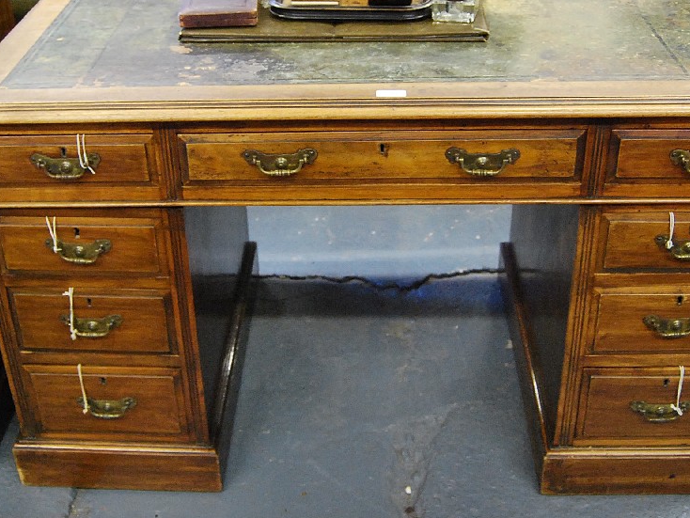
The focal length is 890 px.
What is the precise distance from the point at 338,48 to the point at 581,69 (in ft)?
1.55

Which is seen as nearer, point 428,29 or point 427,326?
point 428,29

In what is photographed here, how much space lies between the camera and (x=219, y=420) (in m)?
2.04

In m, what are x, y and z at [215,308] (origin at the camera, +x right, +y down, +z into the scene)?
(-0.30, 0.12, 2.11)

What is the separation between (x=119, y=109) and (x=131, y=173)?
13 cm

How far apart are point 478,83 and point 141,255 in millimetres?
715

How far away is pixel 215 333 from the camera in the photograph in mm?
2115

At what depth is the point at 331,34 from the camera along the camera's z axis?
1779mm

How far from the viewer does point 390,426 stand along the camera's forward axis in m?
2.16

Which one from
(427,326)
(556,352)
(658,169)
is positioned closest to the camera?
(658,169)

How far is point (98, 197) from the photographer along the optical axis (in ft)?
5.47

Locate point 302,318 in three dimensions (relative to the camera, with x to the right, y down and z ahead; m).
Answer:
(-0.12, 0.17, 2.52)

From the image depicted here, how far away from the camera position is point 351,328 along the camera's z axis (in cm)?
248

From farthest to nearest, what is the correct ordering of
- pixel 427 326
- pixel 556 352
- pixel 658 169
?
pixel 427 326
pixel 556 352
pixel 658 169

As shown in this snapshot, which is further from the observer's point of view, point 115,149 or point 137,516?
point 137,516

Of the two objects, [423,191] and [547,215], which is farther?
[547,215]

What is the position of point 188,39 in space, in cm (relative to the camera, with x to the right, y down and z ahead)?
(-31, -44, 179)

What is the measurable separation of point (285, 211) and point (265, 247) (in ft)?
0.76

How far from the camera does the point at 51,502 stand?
2.01 metres

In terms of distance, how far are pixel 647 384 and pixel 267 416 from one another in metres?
0.91

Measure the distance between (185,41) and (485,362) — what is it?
1129 mm

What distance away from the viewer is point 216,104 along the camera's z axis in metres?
1.56

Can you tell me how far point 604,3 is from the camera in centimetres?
195
